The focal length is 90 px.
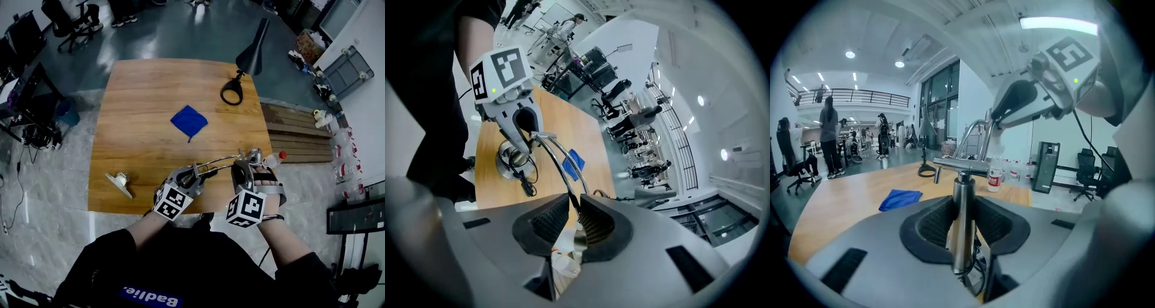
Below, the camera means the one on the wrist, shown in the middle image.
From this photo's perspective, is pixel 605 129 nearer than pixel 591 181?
No

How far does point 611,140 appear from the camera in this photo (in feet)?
9.130

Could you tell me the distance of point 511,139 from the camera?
14.7 centimetres

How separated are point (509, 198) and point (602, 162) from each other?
0.759 m

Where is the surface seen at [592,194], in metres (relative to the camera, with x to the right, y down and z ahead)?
(0.121, 0.308, 0.603)

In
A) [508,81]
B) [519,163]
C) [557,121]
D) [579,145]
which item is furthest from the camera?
[579,145]

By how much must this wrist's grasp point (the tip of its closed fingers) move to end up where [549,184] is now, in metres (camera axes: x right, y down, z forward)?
(-0.114, 0.106, 0.300)

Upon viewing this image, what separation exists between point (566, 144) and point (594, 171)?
312 mm

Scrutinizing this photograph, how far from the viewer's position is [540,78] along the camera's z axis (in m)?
1.561

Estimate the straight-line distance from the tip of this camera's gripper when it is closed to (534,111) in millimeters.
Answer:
176

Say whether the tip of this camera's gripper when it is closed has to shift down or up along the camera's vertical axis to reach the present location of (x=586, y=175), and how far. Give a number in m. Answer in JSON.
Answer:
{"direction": "down", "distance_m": 0.118}

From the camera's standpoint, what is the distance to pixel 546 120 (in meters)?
0.510

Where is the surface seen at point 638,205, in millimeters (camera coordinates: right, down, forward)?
(346, 302, 398)

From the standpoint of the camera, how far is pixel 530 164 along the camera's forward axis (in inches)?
13.35

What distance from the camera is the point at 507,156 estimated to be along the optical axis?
28.9 cm

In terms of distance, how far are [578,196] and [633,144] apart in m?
3.452

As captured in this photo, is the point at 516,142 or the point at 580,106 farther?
the point at 580,106

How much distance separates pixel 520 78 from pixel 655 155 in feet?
21.425

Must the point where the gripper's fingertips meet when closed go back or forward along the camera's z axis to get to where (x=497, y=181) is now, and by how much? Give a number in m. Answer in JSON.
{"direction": "forward", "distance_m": 0.150}

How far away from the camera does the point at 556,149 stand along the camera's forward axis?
490 mm

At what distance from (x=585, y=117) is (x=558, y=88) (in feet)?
3.524

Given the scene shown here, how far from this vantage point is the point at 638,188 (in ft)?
1.456

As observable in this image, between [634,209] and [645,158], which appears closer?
[634,209]

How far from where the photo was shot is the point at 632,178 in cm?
332.7

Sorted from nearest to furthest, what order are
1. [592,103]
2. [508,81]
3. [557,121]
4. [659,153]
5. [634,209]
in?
[634,209]
[508,81]
[557,121]
[592,103]
[659,153]

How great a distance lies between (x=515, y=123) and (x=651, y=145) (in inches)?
253.92

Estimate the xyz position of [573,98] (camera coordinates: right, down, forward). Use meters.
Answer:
(-0.051, -1.235, 1.967)
